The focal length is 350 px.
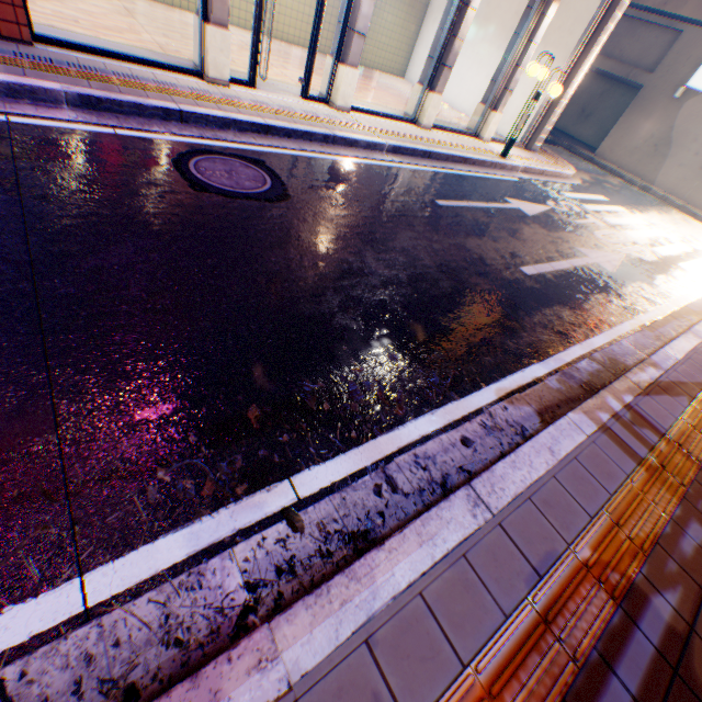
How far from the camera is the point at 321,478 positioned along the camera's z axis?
2189mm

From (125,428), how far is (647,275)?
31.4ft

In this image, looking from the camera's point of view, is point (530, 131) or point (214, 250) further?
point (530, 131)

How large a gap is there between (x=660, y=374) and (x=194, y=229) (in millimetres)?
5437

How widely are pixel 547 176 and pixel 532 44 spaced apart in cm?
369

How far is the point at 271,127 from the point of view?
19.8 ft

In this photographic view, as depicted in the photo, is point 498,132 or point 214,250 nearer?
point 214,250

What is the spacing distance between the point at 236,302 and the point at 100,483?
1683 millimetres

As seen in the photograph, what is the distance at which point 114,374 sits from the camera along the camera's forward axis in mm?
2244

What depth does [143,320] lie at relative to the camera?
2604 mm

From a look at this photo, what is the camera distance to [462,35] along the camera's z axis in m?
8.50

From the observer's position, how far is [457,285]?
4.51 metres

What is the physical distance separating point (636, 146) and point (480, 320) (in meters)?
21.9

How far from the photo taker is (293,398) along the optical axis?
2.54m

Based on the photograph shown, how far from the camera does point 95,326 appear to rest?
245 cm

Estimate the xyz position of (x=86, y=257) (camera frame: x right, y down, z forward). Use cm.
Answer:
(-216, -77, 287)

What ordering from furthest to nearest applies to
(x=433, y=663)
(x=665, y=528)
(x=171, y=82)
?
(x=171, y=82), (x=665, y=528), (x=433, y=663)

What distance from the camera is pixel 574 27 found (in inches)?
439

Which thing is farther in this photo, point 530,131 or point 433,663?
point 530,131

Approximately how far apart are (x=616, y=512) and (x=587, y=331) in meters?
3.00

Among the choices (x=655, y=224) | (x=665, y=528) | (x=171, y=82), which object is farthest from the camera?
(x=655, y=224)

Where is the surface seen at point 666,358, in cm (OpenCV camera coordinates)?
(398, 9, 443)

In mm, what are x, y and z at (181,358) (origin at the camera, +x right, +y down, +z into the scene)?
(-1199, 50, 2482)
